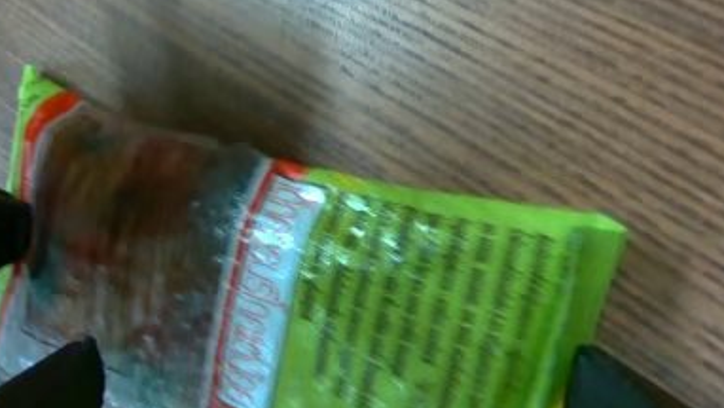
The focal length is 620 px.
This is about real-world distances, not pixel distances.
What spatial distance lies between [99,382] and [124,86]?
0.094 metres

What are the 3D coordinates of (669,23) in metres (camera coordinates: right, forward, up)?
(0.058, 0.116, 0.034)

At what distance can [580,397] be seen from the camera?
94 mm

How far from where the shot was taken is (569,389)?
0.330 ft

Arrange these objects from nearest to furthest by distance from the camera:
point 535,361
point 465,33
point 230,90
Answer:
point 535,361 → point 465,33 → point 230,90

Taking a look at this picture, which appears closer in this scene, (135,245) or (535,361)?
(535,361)

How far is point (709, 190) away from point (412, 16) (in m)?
0.068

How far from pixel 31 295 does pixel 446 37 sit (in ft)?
0.390

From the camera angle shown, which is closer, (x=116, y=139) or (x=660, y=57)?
(x=660, y=57)

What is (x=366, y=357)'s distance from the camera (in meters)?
0.116

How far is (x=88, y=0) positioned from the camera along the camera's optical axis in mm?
169

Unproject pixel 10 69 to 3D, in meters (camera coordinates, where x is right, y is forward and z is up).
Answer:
(-0.110, 0.183, 0.042)

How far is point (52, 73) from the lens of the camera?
0.176 meters

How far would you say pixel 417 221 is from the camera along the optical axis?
0.113 meters

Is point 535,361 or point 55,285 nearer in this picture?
point 535,361

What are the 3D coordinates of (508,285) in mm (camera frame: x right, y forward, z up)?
(25, 108, -14)

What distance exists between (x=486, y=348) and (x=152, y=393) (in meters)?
0.074

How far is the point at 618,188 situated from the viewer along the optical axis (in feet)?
0.400

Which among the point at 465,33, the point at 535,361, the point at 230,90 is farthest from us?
the point at 230,90

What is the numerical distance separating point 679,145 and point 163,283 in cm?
10.7

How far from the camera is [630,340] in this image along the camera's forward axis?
0.406 feet

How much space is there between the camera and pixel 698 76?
11.5cm
